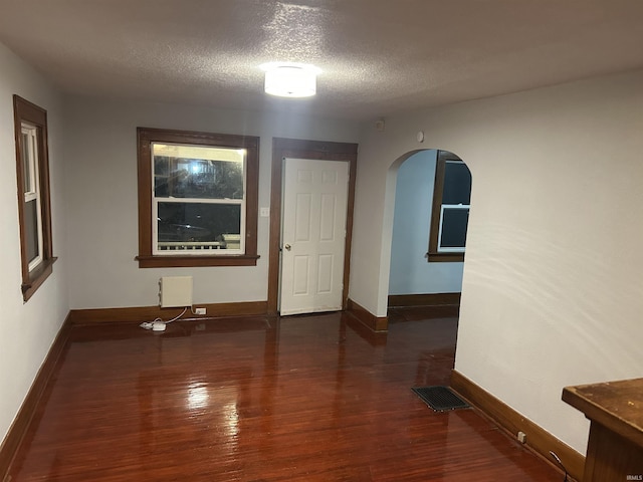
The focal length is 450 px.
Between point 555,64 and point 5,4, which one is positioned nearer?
point 5,4

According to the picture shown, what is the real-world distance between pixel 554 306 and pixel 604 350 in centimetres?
39

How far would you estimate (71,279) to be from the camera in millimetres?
4699

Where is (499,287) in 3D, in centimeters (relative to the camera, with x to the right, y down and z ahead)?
(128, 34, 324)

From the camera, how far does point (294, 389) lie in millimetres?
3615

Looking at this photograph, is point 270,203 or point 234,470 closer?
point 234,470

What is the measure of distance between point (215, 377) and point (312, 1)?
3072 millimetres

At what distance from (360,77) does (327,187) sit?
8.33 feet

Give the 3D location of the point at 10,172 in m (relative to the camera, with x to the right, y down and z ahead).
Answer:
(-1.80, -0.40, 2.61)

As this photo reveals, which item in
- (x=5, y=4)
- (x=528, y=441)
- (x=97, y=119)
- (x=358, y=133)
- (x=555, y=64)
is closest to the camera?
(x=5, y=4)

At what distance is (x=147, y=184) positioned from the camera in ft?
15.6

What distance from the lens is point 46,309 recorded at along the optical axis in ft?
11.8

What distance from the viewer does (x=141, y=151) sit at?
470cm

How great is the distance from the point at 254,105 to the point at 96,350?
276 centimetres

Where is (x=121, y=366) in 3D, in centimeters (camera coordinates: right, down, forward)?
(-172, 108, 387)

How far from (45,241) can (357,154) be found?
3390mm

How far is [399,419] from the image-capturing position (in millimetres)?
3248

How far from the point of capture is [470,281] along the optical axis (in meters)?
3.54

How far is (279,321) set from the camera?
206 inches

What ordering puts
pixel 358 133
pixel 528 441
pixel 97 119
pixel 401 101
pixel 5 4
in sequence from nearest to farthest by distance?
1. pixel 5 4
2. pixel 528 441
3. pixel 401 101
4. pixel 97 119
5. pixel 358 133

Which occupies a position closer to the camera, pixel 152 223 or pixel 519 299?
pixel 519 299

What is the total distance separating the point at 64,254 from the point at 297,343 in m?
2.49

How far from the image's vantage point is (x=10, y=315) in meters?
2.59
